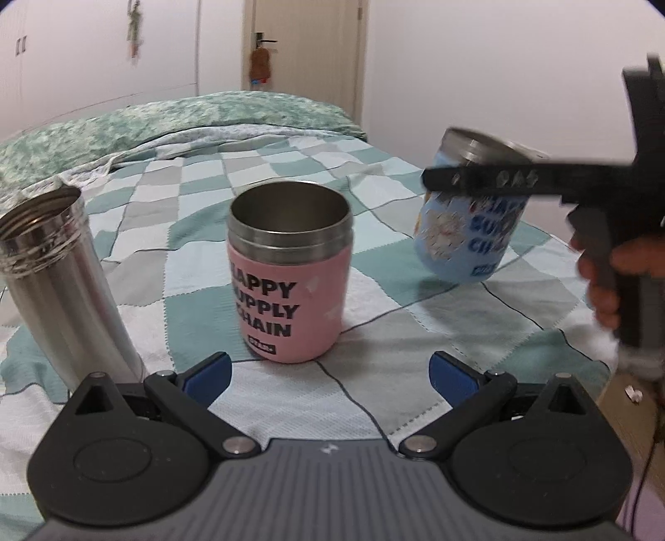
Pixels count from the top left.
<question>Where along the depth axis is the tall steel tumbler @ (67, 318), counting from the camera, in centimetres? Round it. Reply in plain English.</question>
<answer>The tall steel tumbler @ (67, 318) appears at a camera distance of 12 centimetres.</answer>
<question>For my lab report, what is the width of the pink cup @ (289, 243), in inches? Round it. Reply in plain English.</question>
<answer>The width across the pink cup @ (289, 243) works out to 3 inches.</answer>
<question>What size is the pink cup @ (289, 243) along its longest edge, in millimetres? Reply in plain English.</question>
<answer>The true length of the pink cup @ (289, 243), not its pixel size, is 127 millimetres.</answer>
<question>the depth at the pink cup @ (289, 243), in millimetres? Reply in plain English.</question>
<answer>From where the picture was taken, the pink cup @ (289, 243) is about 160 millimetres away.</answer>
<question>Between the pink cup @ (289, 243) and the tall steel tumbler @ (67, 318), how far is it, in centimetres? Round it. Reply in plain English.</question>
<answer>In the real scene, the tall steel tumbler @ (67, 318) and the pink cup @ (289, 243) are separated by 13 centimetres, point to point.</answer>
